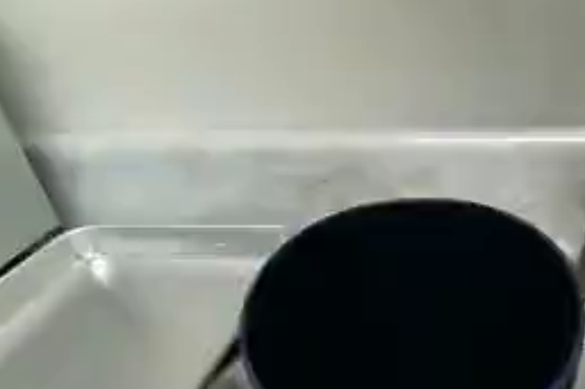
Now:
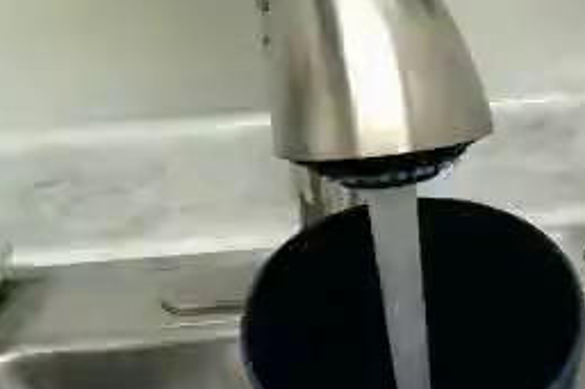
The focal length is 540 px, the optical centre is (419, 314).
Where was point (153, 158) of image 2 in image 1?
[428, 164]
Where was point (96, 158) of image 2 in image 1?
[378, 160]
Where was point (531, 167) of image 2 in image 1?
out of view
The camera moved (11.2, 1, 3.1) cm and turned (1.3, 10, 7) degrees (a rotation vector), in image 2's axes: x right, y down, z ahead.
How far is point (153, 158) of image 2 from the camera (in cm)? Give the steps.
Match in image 1: (428, 164)
Lens distortion: small
With the camera's turn undone = (428, 164) rotated by (-1.3, -10, -7) degrees = (316, 181)
Disparity in x = 316 − 153 = 163 px
Pixels from centre = 316 − 419 = -103 px
Depth = (focal length × move right − pixels from centre × move ahead) / disparity = (540 × 11.2 − (-103) × 3.1) / 163 = (6048 − (-319.3)) / 163 = 6367.3 / 163 = 39.1 cm
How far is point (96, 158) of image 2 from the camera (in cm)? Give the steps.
Match in image 1: (378, 160)
Lens distortion: small
With the camera's turn undone = (378, 160) rotated by (-1.3, -10, -7) degrees = (263, 181)
Disparity in x = 263 − 96 = 167 px
Pixels from centre = 263 − 419 = -156 px
Depth = (focal length × move right − pixels from centre × move ahead) / disparity = (540 × 11.2 − (-156) × 3.1) / 167 = (6048 − (-483.6)) / 167 = 6531.6 / 167 = 39.1 cm
